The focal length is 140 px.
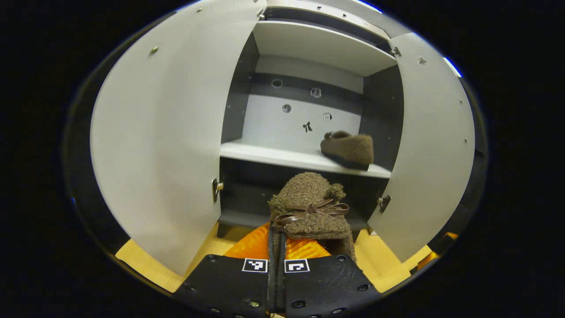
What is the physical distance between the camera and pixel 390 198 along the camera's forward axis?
0.313 metres

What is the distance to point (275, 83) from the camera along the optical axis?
50.1cm

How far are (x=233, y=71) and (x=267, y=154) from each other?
24.4cm

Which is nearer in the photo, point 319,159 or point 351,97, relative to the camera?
point 319,159

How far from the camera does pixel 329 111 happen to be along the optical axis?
1.775ft

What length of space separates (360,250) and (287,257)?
1.665 feet

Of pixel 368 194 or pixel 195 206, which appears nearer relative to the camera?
pixel 195 206

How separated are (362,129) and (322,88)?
0.264m

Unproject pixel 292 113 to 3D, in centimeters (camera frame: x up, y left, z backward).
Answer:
(22.2, -4.7, -55.1)

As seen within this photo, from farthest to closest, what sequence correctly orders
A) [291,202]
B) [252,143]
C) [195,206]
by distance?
1. [252,143]
2. [195,206]
3. [291,202]

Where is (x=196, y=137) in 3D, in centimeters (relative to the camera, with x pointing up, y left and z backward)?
(4.3, 13.5, -19.5)

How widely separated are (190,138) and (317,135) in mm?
507

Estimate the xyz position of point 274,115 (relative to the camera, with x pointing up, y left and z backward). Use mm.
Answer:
(212, 28, -556)

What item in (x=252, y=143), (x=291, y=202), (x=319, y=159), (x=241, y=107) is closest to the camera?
(x=291, y=202)

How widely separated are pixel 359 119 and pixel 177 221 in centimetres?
72.4

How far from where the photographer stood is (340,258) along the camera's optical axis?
6.2 centimetres

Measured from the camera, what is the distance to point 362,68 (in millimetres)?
406

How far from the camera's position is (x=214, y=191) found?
0.961ft

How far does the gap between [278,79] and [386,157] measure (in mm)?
529

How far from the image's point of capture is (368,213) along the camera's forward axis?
0.396m

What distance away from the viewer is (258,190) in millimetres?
540

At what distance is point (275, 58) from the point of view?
454mm

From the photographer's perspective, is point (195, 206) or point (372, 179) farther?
point (372, 179)
